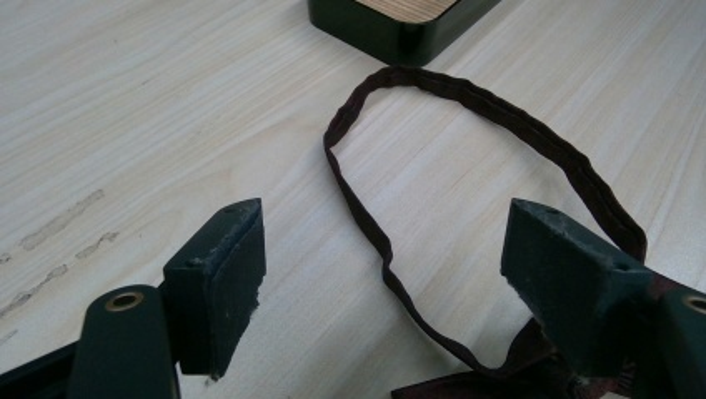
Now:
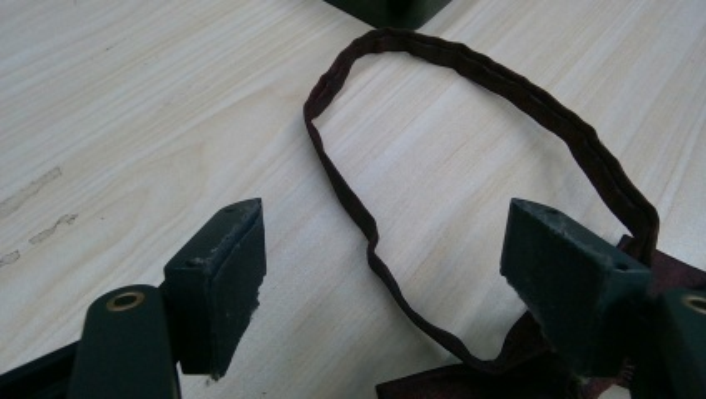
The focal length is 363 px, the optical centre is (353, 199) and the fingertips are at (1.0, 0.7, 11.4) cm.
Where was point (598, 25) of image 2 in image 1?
[591, 62]
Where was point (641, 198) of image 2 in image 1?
[631, 220]
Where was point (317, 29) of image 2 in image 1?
[334, 65]
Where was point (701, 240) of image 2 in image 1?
[691, 260]
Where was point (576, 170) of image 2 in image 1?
[573, 195]
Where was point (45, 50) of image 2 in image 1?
[89, 84]
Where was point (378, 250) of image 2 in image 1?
[392, 266]
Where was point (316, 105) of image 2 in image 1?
[335, 134]
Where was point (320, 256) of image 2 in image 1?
[338, 272]
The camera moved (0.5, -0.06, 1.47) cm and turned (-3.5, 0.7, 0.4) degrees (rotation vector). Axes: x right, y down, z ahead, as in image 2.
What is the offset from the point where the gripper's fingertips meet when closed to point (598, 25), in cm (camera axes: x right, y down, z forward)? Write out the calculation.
Same point in image 1: (591, 62)
Lens distortion: small
Corrected for the turn = (591, 62) rotated by (3.5, -0.7, -0.4) degrees = (590, 36)
Parallax in y = 36 − 25 = 11 px
Pixels from centre = 36 − 199 = -163 px
Depth = (focal length × move down − pixels from centre × move ahead) / parallax = (363 × (-0.06) − (-163) × 1.47) / 11 = (-21.78 − (-239.61)) / 11 = 217.83 / 11 = 19.8 cm
Right of the camera ≈ 13.6 cm
Down from the camera ≈ -9.6 cm
Offset = (right, down, depth) − fingertips = (13.6, -9.6, 19.8) − (1.0, 0.7, 11.4) = (12.6, -10.3, 8.4) cm
Is that point where the fingertips would close? no
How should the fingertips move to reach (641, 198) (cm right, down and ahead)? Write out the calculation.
Same point in image 1: (631, 220)
Lens distortion: small
Corrected for the turn = (631, 220) rotated by (3.5, -0.7, -0.4) degrees = (624, 196)
Parallax in x = 624 − 641 = -17 px
Pixels from centre = 624 − 353 = 271 px
Depth = (focal length × move right − pixels from centre × move ahead) / parallax = (363 × 0.5 − 271 × 1.47) / (-17) = (181.5 − 398.37) / (-17) = -216.87 / (-17) = 12.8 cm
Right of the camera = (x − centre x) × depth / focal length = (641 − 353) × 12.8 / 363 = 10.2 cm
Down from the camera = (y − centre y) × depth / focal length = (198 − 199) × 12.8 / 363 = 0.0 cm
Offset = (right, down, depth) − fingertips = (10.2, 0.0, 12.8) − (1.0, 0.7, 11.4) = (9.2, -0.7, 1.4) cm
Is that point where the fingertips would close? no
